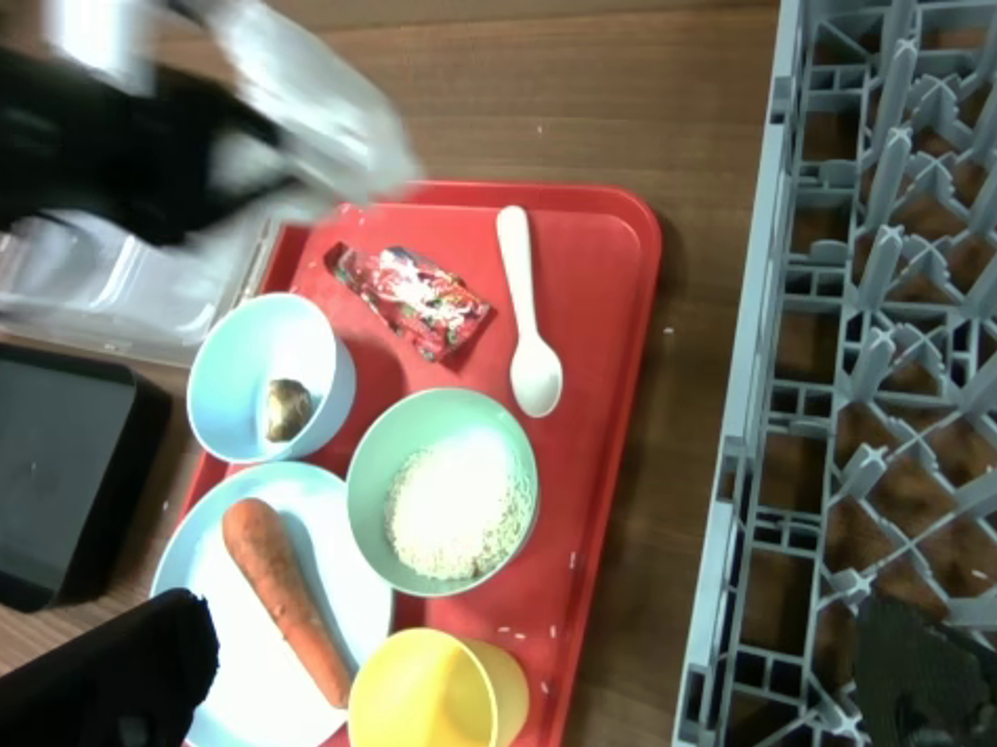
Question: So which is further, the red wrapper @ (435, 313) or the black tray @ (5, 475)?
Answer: black tray

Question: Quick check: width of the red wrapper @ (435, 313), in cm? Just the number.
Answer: 5.4

